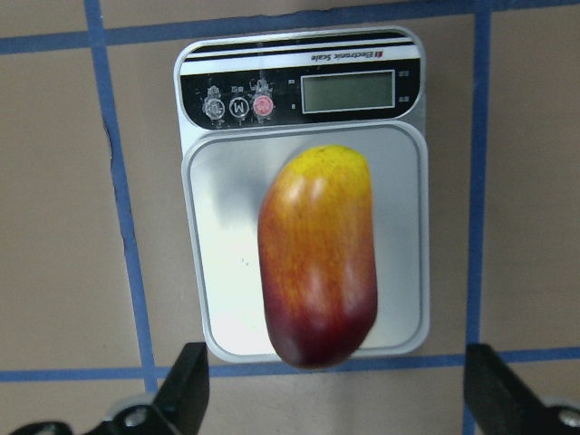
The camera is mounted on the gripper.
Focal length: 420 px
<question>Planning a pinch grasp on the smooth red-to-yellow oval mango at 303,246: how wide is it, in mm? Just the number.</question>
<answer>56</answer>
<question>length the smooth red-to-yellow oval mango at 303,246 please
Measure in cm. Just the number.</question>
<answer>10.9</answer>
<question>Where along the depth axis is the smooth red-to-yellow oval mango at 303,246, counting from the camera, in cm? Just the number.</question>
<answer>19.4</answer>
